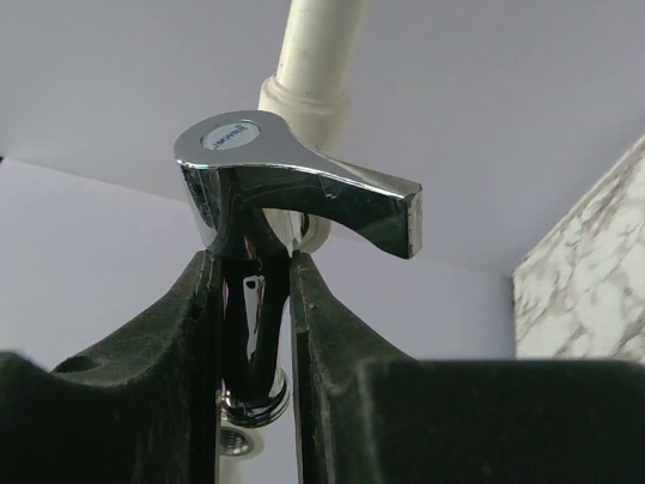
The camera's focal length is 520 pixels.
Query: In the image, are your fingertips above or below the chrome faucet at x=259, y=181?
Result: below
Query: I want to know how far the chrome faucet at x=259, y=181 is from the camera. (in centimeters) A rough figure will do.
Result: 12
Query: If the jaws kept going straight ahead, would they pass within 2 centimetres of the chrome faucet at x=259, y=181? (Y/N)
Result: N
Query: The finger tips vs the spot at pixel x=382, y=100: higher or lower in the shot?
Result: lower
